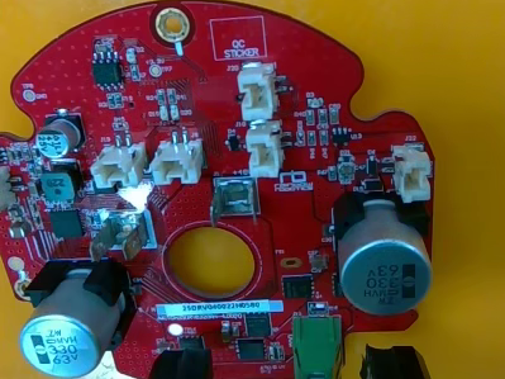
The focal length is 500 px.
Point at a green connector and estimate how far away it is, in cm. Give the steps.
Location: (317, 366)
Edge pixels: (294, 369), (341, 369)
Size in pixels = 341 - 294 = 47 px
True size: about 1.0 cm
Depth = focal length * true size / size in pixels = 500 * 1.0 / 47 = 10.6 cm
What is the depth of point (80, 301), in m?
0.095
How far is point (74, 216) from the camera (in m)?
0.100
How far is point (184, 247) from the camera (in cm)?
10.8
